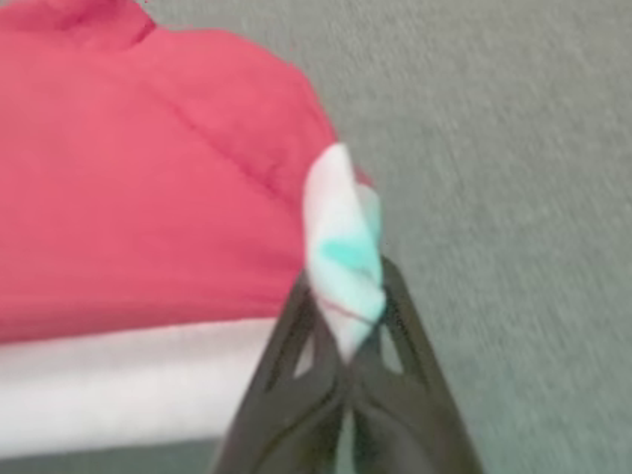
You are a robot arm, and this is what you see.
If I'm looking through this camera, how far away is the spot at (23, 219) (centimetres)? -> 16.9
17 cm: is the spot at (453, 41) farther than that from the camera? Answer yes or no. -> Yes.
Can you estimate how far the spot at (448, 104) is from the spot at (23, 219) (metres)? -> 0.114
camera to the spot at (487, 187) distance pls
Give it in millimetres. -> 193
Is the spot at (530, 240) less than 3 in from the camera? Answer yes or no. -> No.
